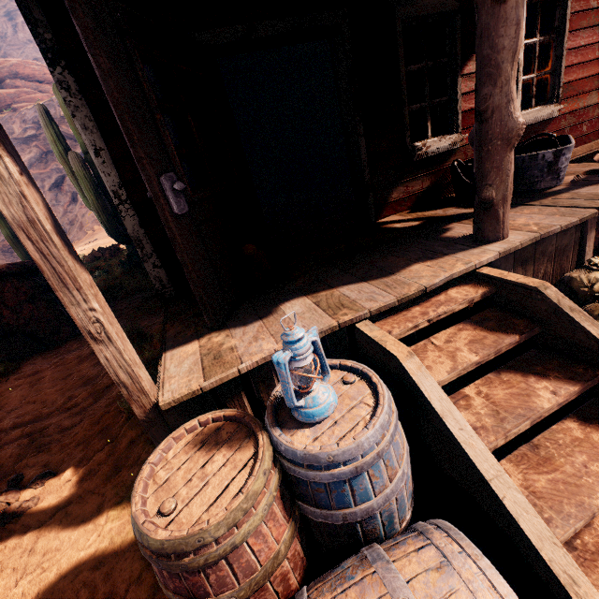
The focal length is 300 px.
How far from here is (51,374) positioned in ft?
14.5

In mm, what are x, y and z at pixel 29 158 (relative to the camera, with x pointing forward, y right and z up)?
(26531, -23920, 12478)

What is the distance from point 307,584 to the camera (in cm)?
142

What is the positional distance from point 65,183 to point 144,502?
1308 inches

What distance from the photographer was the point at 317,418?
1357mm

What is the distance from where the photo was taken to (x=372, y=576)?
1.12m

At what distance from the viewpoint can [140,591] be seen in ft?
5.58

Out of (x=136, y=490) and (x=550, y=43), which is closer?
(x=136, y=490)

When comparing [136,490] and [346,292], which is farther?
[346,292]

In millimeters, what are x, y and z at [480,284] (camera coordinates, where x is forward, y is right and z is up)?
(2379, 1438, 123)

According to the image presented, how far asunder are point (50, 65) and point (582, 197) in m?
5.13

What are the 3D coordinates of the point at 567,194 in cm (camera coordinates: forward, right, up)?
(328, 294, 115)

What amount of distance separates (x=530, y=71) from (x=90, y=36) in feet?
25.5

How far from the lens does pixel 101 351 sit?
5.58 ft

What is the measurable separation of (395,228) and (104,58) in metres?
3.07

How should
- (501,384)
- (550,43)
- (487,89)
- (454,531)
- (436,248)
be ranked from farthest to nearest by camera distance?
1. (550,43)
2. (436,248)
3. (487,89)
4. (501,384)
5. (454,531)

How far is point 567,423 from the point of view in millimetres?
1771

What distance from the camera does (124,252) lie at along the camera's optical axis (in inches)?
458

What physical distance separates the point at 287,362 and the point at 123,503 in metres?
2.02

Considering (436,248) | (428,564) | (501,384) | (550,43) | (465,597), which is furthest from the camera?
(550,43)

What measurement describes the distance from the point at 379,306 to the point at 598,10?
6228mm

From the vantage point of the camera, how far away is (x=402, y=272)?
2555 millimetres

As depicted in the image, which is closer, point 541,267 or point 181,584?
point 181,584
